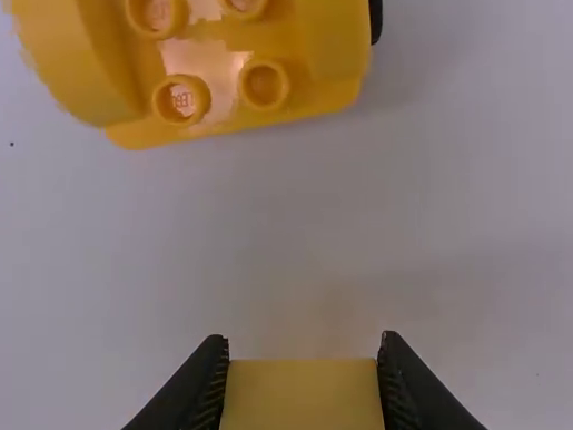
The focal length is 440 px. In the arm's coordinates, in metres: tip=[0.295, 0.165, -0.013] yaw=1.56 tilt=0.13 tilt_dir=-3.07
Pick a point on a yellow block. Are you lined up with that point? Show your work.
Yellow block: at (303, 411)
Going straight down, the gripper lands at: (301, 358)
Offset right in the image ≈ 0.001 m
Offset up in the image ≈ -0.001 m
Image right, in the arm's axes = (cos(yaw), sin(yaw)) = (cos(1.56), sin(1.56)) = (0.011, 1.000)
Image up, in the arm's axes = (-sin(yaw), cos(yaw)) = (-1.000, 0.011)
Move = offset right × image right + offset up × image up = 0.001 × (0.011, 1.000) + (-0.001) × (-1.000, 0.011) = (0.001, 0.001) m
New position = tip + move = (0.295, 0.165) + (0.001, 0.001) = (0.296, 0.166) m
Distance to move = √(0.001² + 0.001²) = 0.001 m
Lined up (within 0.02 m)? 0.001 < 0.02, so yes
